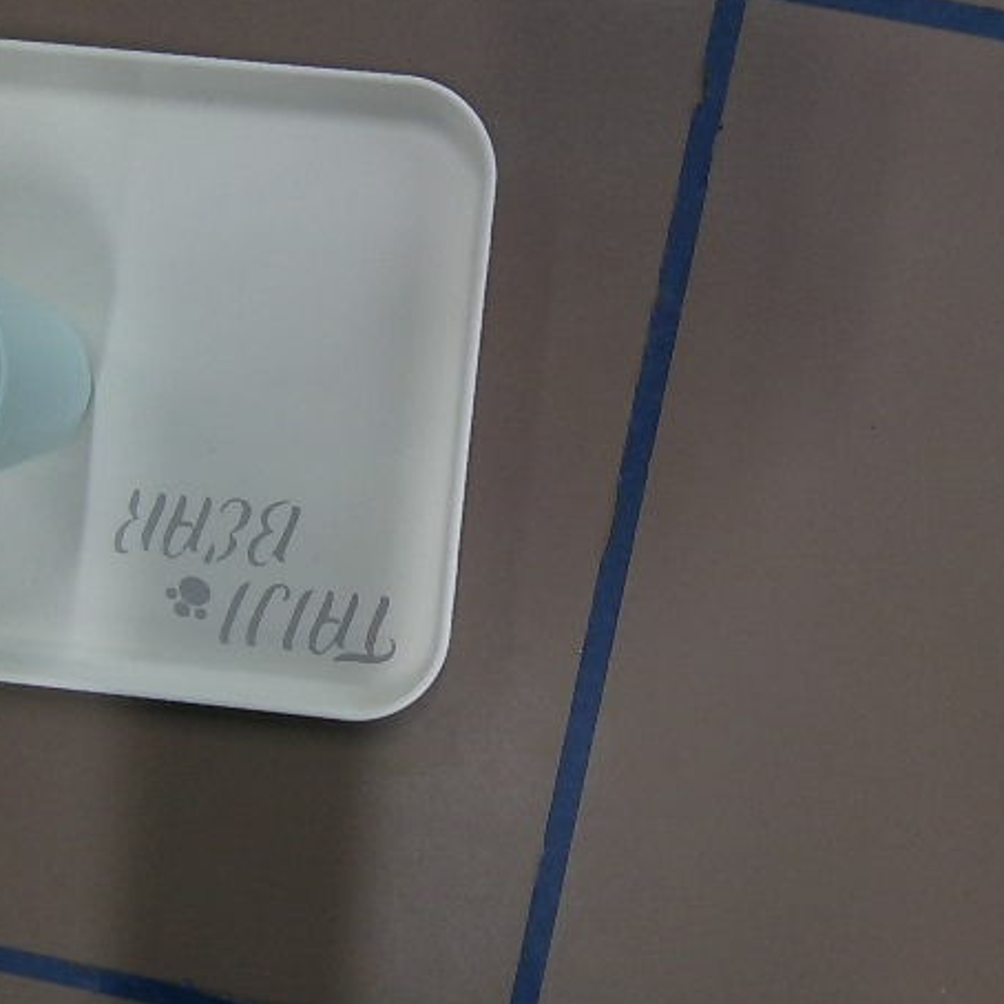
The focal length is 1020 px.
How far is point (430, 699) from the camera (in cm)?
37.2
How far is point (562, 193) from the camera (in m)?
0.358
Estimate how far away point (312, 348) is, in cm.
36.4
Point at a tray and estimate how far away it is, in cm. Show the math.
Location: (257, 237)
Edge pixels: (83, 688), (139, 54)
Size in pixels = √((139 - 83)² + (688 - 54)²) = 636 px
True size ≈ 22.5 cm
Depth = focal length · true size / size in pixels = 1020 · 22.5 / 636 = 36.1 cm
